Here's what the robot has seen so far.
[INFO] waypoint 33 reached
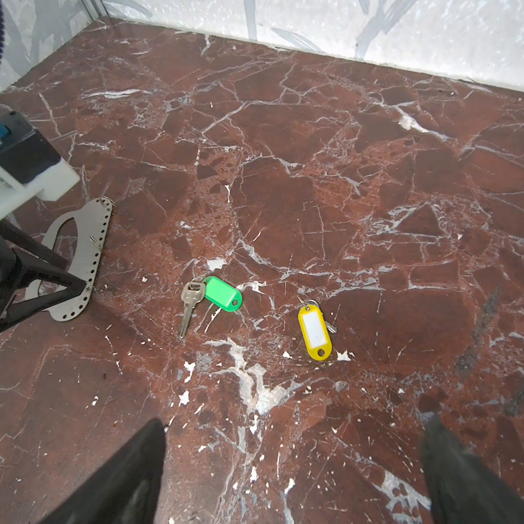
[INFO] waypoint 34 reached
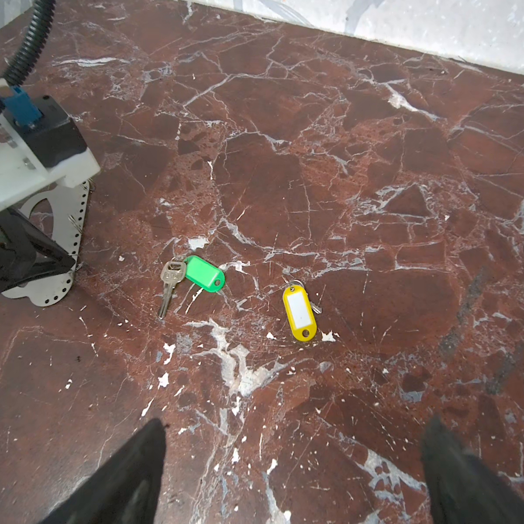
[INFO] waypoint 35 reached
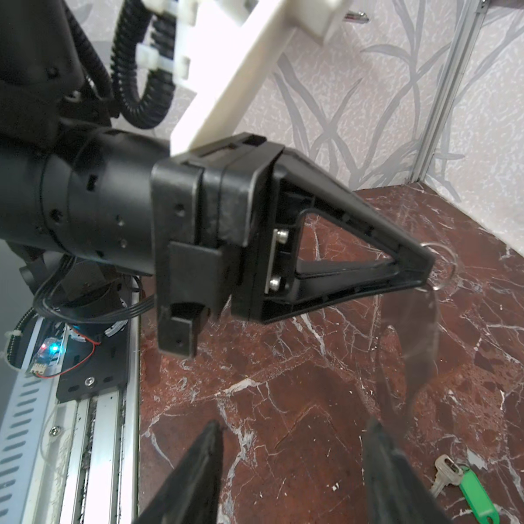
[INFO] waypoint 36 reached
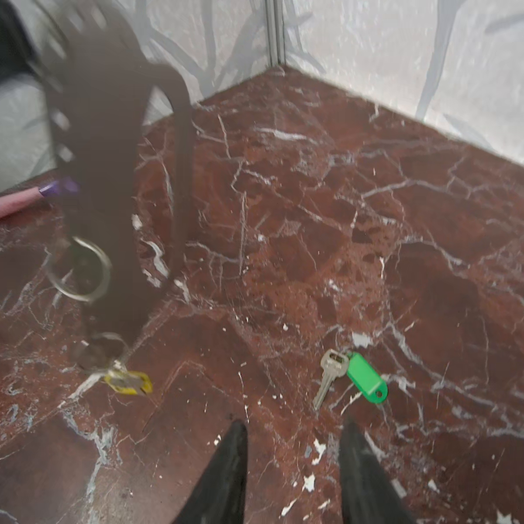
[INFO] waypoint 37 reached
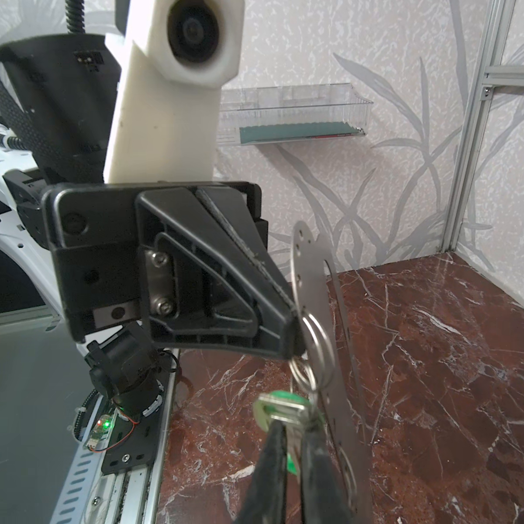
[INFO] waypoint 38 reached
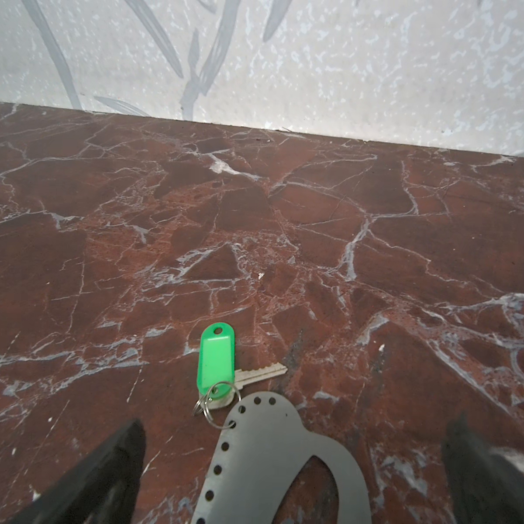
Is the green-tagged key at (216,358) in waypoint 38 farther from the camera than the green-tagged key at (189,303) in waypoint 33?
no
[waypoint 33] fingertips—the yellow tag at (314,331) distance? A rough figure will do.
0.17 m
